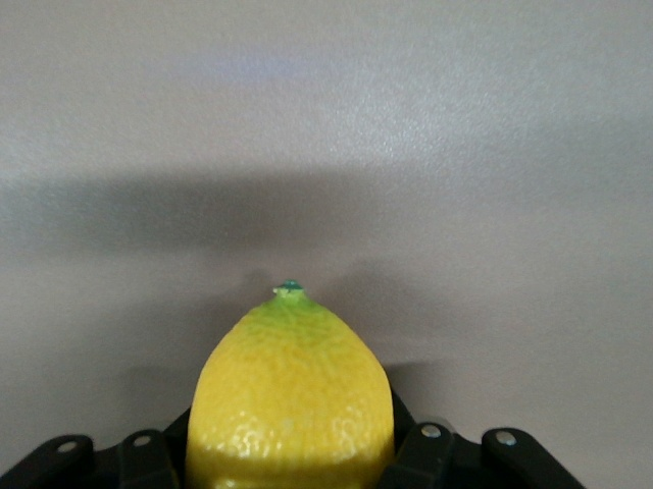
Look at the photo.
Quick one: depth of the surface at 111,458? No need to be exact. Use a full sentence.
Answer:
The distance between the lens and the surface at 111,458 is 0.11 m.
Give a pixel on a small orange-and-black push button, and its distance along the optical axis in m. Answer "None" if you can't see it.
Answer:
None
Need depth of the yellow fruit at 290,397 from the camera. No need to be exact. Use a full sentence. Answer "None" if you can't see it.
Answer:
From the lens, the yellow fruit at 290,397 is about 0.10 m away.
